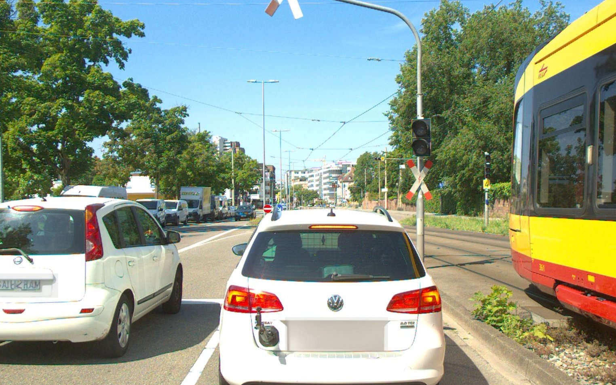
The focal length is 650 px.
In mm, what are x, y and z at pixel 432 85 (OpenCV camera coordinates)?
(10765, -8807, 56444)

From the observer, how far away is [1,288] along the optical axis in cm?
602

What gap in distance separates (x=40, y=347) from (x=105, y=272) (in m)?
1.48

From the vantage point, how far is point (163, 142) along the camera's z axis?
2217 inches

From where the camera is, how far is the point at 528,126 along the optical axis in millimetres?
8620

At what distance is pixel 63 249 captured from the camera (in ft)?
19.2

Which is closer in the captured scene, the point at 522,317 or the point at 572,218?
the point at 572,218

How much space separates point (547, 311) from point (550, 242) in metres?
0.91

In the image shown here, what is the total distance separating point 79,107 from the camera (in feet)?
115

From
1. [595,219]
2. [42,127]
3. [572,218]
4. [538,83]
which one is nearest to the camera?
[595,219]

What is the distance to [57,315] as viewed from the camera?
19.1 feet

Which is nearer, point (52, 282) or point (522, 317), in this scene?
point (52, 282)

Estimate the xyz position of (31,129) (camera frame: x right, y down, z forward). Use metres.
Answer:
(-14.93, -3.27, 35.59)

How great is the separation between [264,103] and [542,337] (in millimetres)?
43137

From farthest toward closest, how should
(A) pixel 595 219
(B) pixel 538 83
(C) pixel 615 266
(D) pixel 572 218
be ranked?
1. (B) pixel 538 83
2. (D) pixel 572 218
3. (A) pixel 595 219
4. (C) pixel 615 266

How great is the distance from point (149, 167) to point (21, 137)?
25.4m

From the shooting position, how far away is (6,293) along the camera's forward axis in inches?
238

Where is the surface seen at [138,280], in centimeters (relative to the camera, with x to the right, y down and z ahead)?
(-180, 89, 696)

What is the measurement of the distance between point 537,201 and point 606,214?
2162mm

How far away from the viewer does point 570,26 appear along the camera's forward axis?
7.33 m

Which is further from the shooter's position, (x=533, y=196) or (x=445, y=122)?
(x=445, y=122)

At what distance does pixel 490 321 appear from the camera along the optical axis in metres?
7.51

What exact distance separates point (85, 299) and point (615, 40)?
543 cm
